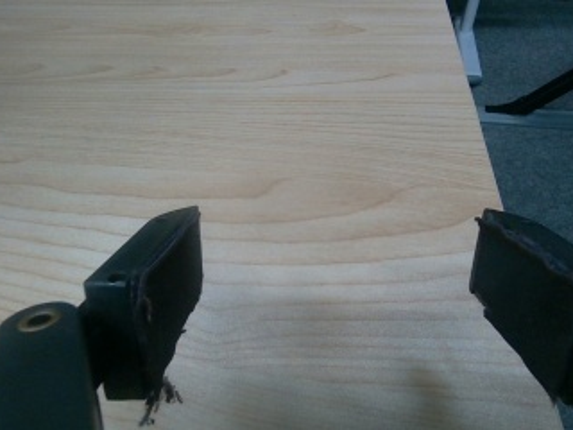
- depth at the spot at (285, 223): 15.9 cm
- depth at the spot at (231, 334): 12.8 cm
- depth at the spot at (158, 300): 7.4 cm
